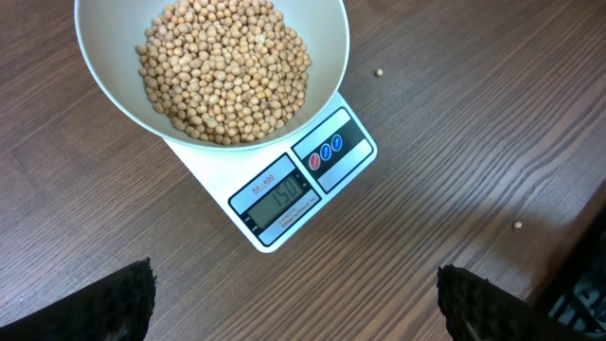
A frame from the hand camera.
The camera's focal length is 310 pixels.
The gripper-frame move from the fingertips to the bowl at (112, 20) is 12.6 centimeters left, 7.3 centimeters up and 15.2 centimeters forward.
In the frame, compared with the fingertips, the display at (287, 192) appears higher.
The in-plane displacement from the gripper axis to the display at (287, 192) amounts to 1.4 centimeters left and 6.7 centimeters down.
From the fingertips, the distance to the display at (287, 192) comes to 18.2 centimeters.
